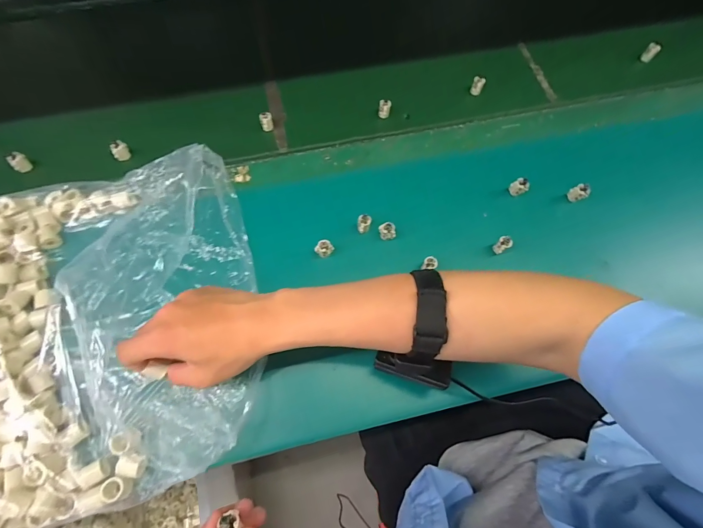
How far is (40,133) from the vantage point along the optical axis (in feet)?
1.51

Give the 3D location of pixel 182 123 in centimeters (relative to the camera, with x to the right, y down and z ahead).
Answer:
(-25.5, -21.1, 51.7)

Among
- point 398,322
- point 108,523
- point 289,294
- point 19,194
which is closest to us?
point 398,322

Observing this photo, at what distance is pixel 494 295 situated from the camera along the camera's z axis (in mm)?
249

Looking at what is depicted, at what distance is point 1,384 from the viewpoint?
312 mm

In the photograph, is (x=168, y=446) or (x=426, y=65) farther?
(x=426, y=65)

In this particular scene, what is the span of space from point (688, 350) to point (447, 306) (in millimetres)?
133

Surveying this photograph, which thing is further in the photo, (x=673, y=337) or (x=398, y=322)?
(x=398, y=322)

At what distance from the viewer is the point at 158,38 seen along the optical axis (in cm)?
64.1

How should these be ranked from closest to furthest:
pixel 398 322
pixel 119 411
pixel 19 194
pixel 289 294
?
pixel 398 322 → pixel 289 294 → pixel 119 411 → pixel 19 194

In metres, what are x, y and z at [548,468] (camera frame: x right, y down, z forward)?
(0.202, 0.209, 0.351)

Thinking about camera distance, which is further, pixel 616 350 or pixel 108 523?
pixel 108 523

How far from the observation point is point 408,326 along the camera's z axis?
0.870ft

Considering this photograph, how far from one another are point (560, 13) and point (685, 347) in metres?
1.23

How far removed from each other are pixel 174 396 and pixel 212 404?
39mm

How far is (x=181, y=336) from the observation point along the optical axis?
0.919 ft

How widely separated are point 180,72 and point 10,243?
483mm

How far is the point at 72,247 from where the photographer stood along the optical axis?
1.300 ft

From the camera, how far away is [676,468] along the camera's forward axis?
0.614 ft

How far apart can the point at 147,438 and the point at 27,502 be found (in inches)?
3.47

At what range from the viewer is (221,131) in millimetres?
543

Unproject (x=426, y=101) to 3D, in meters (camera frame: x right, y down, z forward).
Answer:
(0.167, -0.363, 0.768)

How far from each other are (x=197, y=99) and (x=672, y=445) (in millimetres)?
630
